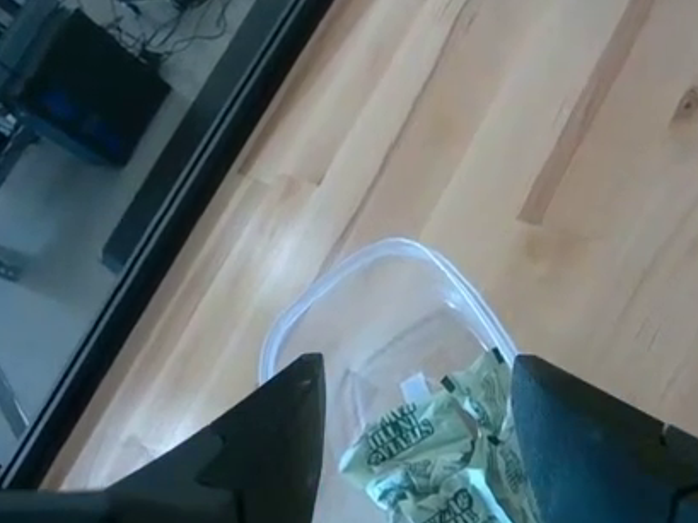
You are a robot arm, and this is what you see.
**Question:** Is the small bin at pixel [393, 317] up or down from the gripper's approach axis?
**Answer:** down

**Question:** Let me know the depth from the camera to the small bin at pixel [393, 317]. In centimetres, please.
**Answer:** approx. 25.8 centimeters

